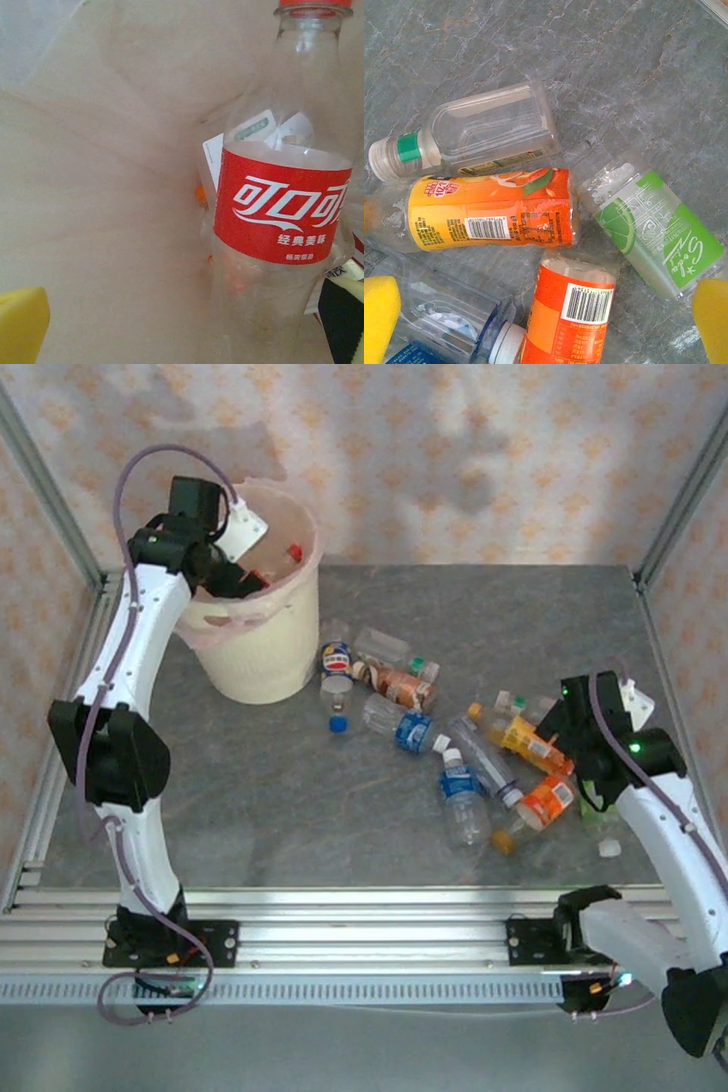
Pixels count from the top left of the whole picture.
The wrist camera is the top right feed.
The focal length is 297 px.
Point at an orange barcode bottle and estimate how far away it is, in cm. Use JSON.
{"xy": [573, 318], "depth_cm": 19.4}
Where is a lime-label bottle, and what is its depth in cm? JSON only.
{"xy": [660, 234], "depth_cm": 19.8}
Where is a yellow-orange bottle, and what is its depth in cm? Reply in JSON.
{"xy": [489, 220], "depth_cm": 21.5}
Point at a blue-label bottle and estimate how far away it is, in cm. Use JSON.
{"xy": [443, 318], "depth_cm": 22.4}
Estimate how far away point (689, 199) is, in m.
0.254
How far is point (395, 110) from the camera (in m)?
0.313
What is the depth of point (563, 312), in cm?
19.5
